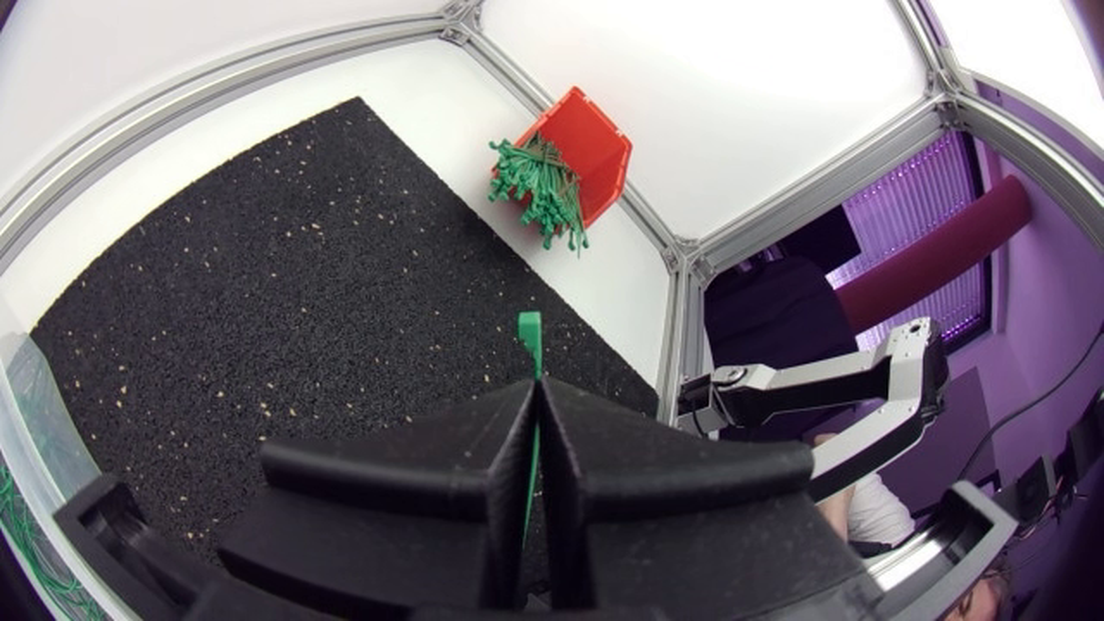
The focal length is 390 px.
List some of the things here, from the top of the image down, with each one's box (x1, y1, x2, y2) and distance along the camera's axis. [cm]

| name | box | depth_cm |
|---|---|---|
| red plastic bin | [516, 86, 631, 228] | 62.6 |
| black rubber mat | [33, 100, 656, 562] | 29.6 |

